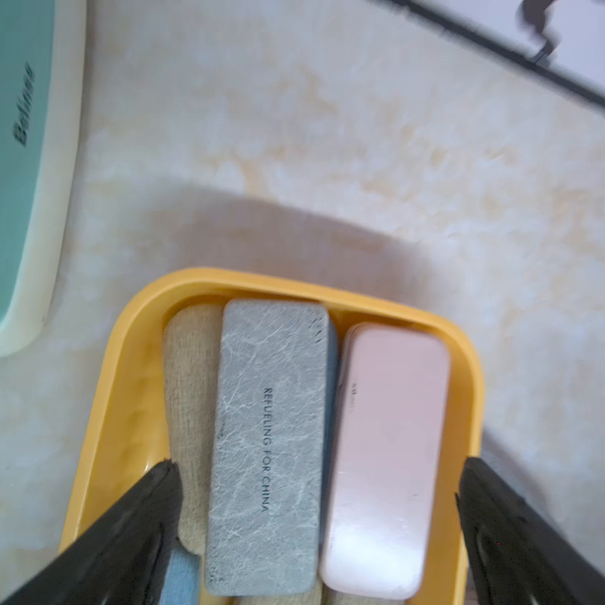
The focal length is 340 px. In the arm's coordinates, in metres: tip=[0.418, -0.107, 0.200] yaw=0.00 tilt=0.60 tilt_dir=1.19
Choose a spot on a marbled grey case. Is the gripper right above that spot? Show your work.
Marbled grey case: at (279, 343)
Where the gripper would land: (268, 400)
Gap right in the picture ≈ 0.006 m
Gap up in the picture ≈ 0.030 m
Picture right, in the arm's axes = (cos(yaw), sin(yaw)) = (cos(0.00), sin(0.00)) = (1.000, 0.000)
Picture up, in the arm's axes = (-sin(yaw), cos(yaw)) = (0.000, 1.000)
Move = gap right * picture right + gap up * picture up = 0.006 * (1.000, 0.000) + 0.030 * (0.000, 1.000) = (0.006, 0.030) m
Goal = tip + move = (0.418, -0.107) + (0.006, 0.030) = (0.424, -0.077) m
Length of the move = sqrt(0.006^2 + 0.030^2) = 0.031 m
Lined up (within 0.02 m)? 0.031 >= 0.02, so no
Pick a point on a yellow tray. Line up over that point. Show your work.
Yellow tray: at (127, 442)
Where the gripper would land: (268, 400)
Gap right in the picture ≈ -0.082 m
Gap up in the picture ≈ -0.027 m
Picture right, in the arm's axes = (cos(yaw), sin(yaw)) = (cos(0.00), sin(0.00)) = (1.000, 0.000)
Picture up, in the arm's axes = (-sin(yaw), cos(yaw)) = (0.000, 1.000)
Move = gap right * picture right + gap up * picture up = -0.082 * (1.000, 0.000) + (-0.027) * (0.000, 1.000) = (-0.082, -0.027) m
Goal = tip + move = (0.418, -0.107) + (-0.082, -0.027) = (0.336, -0.134) m
Length of the move = sqrt((-0.082)^2 + (-0.027)^2) = 0.086 m
Lined up before the move (within 0.02 m)? 0.086 >= 0.02, so no
